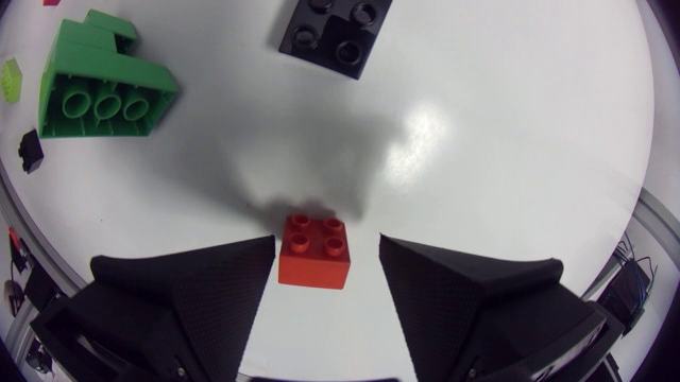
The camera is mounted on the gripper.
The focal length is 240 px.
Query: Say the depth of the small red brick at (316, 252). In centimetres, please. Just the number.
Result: 10.3
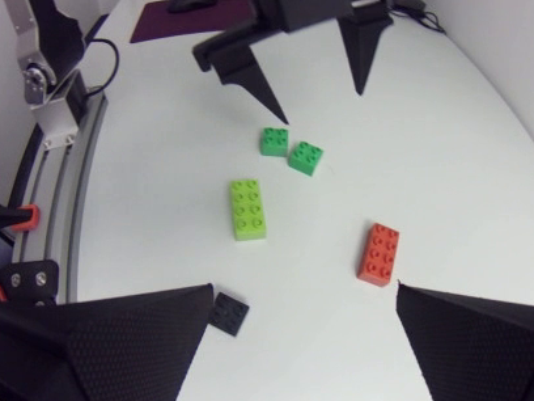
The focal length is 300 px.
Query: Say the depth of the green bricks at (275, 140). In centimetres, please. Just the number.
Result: 35.7
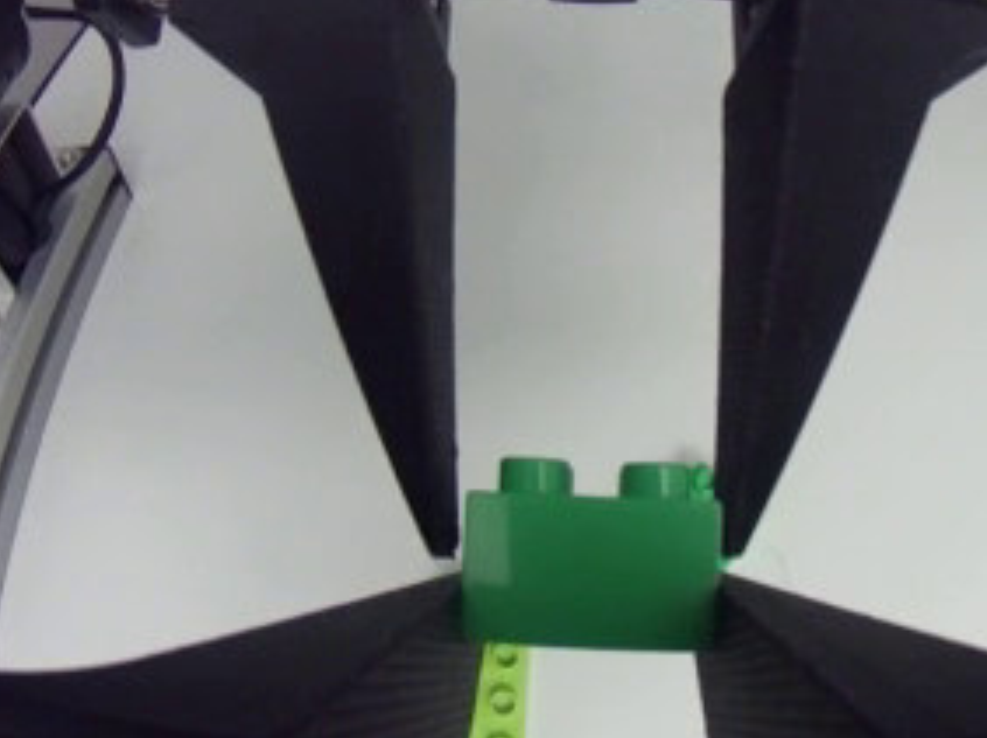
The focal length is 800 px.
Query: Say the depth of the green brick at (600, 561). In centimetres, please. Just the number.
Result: 9.5
